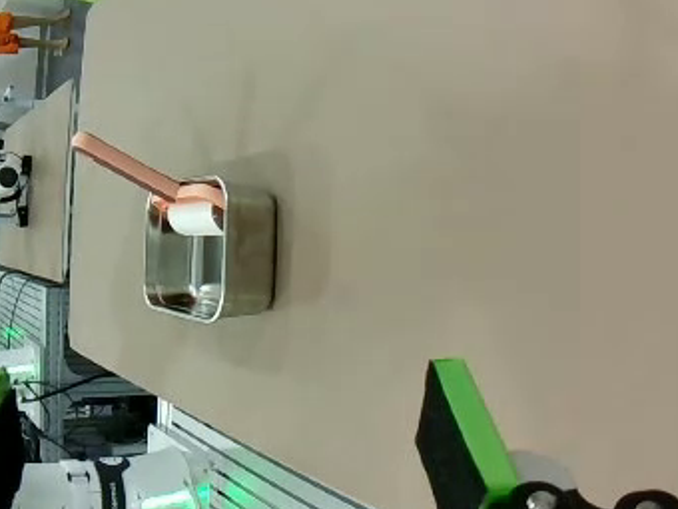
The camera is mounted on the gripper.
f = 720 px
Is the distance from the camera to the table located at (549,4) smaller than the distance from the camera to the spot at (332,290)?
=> Yes
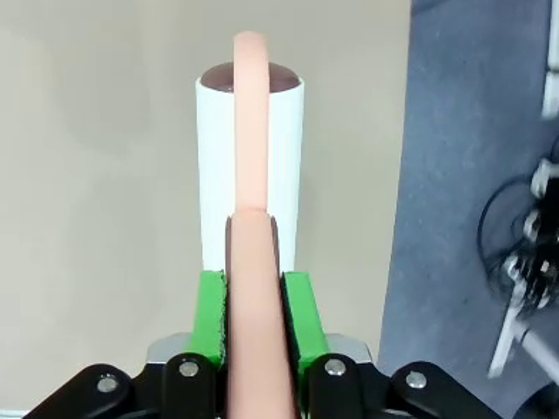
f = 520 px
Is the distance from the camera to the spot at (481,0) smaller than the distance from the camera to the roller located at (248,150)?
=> No
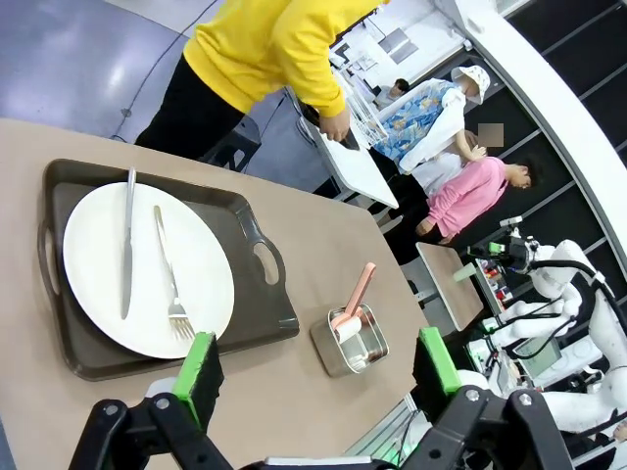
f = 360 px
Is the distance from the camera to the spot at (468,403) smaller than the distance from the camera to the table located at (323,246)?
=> Yes
